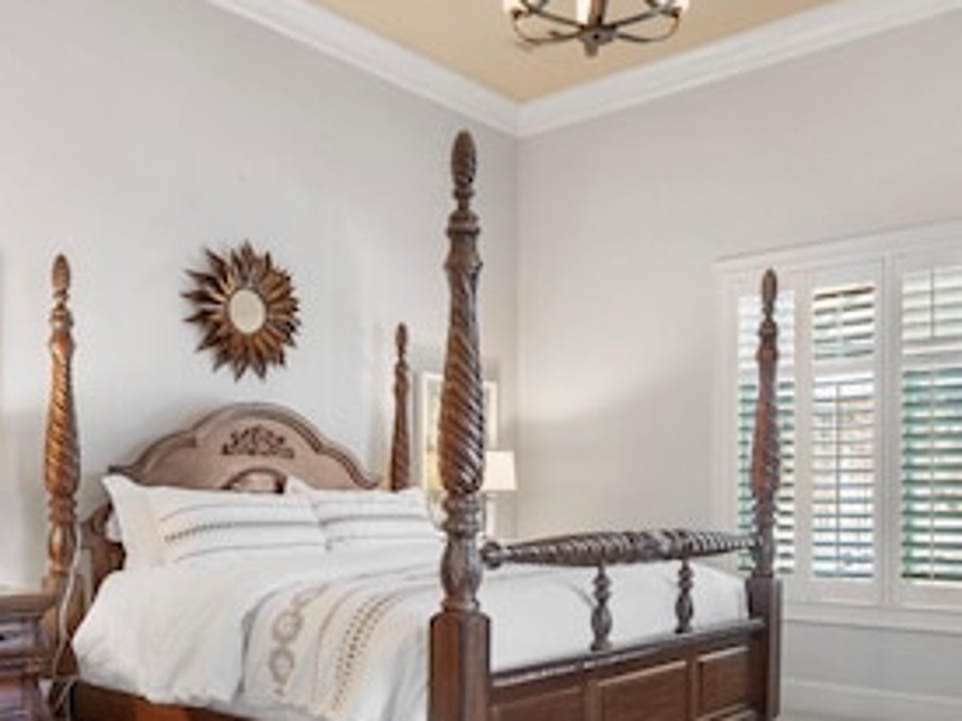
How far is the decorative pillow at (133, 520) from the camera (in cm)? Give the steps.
Edges: (126, 476), (130, 567)
Real size ≈ 37.5 cm
Apparent size = sqrt((130 - 126)^2 + (567 - 476)^2) = 91 px
Focal length ≈ 1070 px
Depth = focal length * real size / apparent size = 1070 * 37.5 / 91 = 440.9 cm
